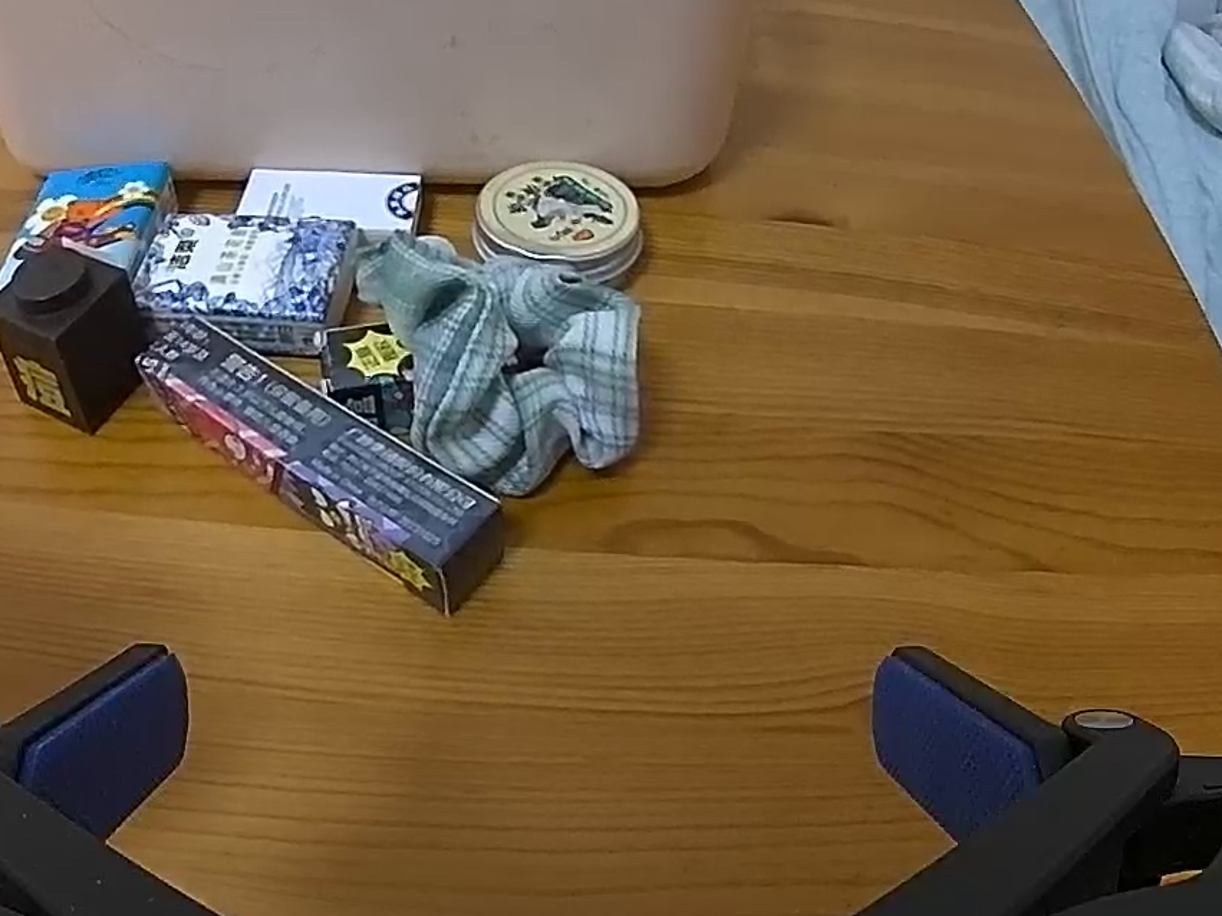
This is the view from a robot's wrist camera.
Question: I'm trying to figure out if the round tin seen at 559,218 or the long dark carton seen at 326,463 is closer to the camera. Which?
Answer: The long dark carton.

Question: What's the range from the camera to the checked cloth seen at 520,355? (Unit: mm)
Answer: 286 mm.

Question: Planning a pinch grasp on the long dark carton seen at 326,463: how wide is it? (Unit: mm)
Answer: 28 mm.

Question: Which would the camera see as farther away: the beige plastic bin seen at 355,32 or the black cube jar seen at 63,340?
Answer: The beige plastic bin.

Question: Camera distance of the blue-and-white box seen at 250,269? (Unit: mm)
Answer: 312 mm.

